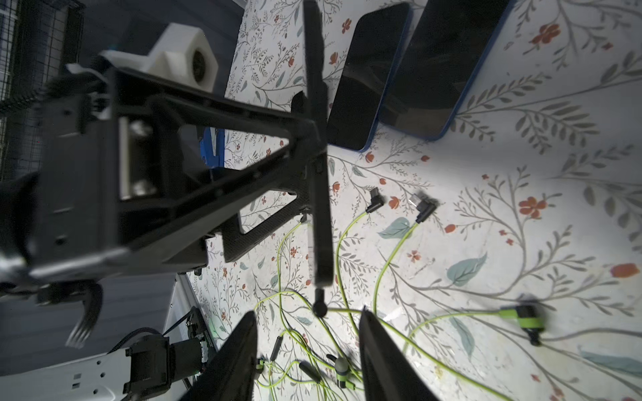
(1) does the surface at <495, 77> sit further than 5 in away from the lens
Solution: yep
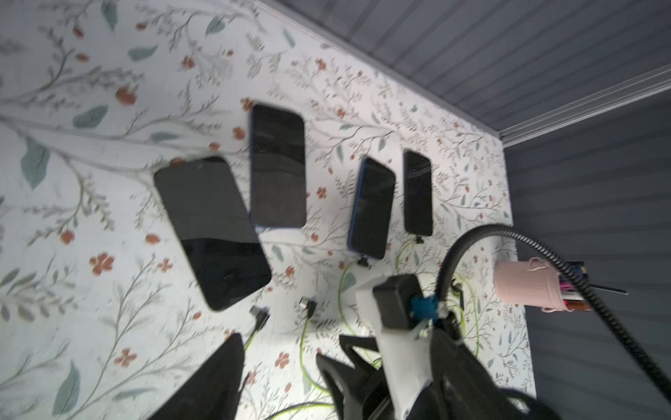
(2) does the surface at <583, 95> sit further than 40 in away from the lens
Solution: nope
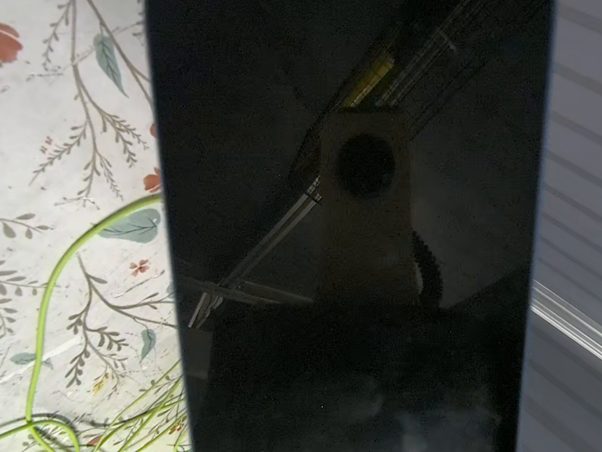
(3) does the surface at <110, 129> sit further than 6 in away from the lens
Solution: yep
